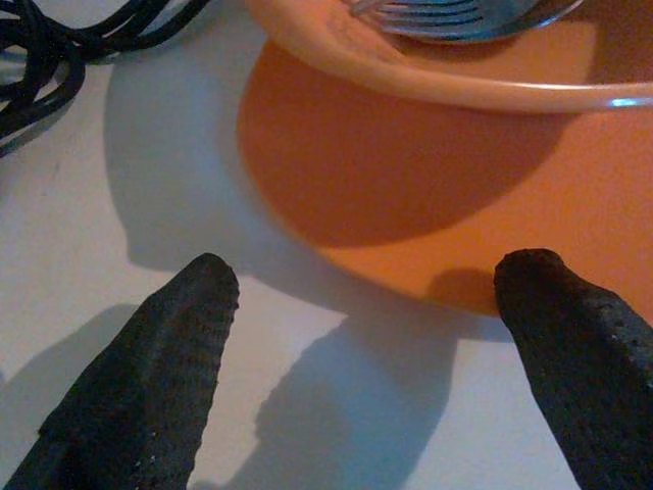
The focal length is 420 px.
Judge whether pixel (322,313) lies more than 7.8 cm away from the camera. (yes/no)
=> yes
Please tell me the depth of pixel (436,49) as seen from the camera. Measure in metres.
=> Estimated at 0.129 m.
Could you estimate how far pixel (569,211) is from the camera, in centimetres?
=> 11.1 cm or so.
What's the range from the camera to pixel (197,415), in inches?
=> Pixel (197,415) sits about 3.0 in away.
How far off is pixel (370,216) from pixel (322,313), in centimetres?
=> Just about 3.0 cm.
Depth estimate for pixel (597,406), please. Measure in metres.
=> Depth: 0.065 m.
